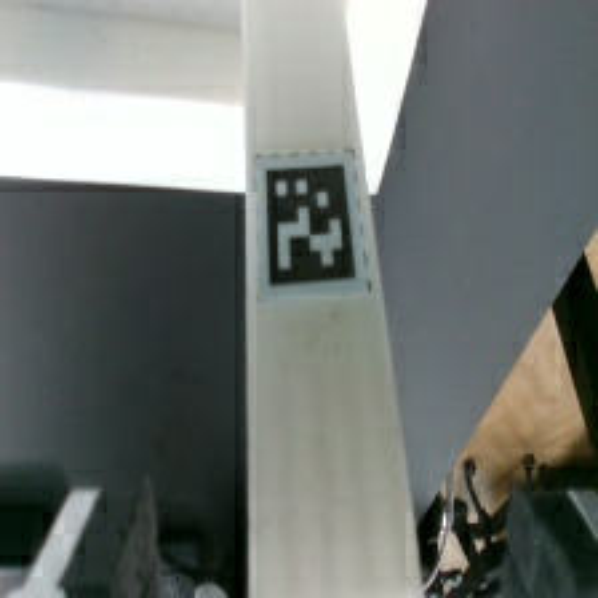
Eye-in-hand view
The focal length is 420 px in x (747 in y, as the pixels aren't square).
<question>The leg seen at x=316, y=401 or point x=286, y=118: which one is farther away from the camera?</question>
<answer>point x=286, y=118</answer>
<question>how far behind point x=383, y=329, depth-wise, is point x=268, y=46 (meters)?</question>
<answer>0.028</answer>
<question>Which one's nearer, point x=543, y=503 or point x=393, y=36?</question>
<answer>point x=543, y=503</answer>
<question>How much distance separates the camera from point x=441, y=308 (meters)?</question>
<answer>0.293</answer>
